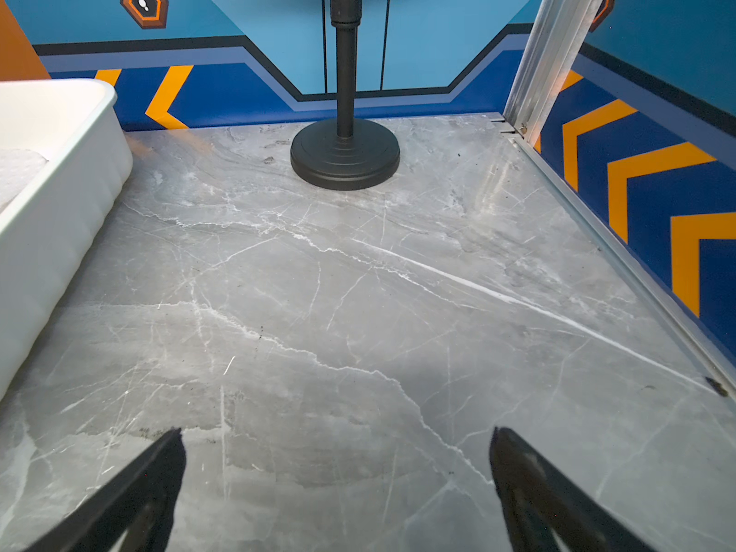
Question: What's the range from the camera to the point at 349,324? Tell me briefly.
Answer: It's 205 mm away.

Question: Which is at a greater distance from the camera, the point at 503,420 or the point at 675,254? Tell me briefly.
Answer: I think the point at 675,254.

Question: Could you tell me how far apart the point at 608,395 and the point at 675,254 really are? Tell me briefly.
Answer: Approximately 181 mm.

